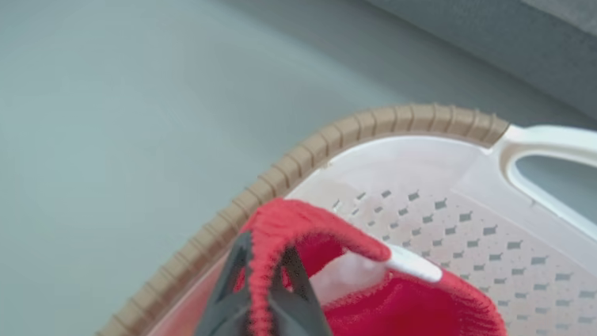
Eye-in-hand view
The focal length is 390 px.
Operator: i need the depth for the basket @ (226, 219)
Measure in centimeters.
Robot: 12.9 centimeters
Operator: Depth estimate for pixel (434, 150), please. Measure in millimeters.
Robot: 171 millimeters
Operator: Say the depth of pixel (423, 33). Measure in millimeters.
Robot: 396 millimeters
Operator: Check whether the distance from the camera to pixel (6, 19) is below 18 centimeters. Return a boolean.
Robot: false
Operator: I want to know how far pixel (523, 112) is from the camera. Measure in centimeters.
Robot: 35.7 centimeters
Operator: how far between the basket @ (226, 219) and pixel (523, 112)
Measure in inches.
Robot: 12.7 inches
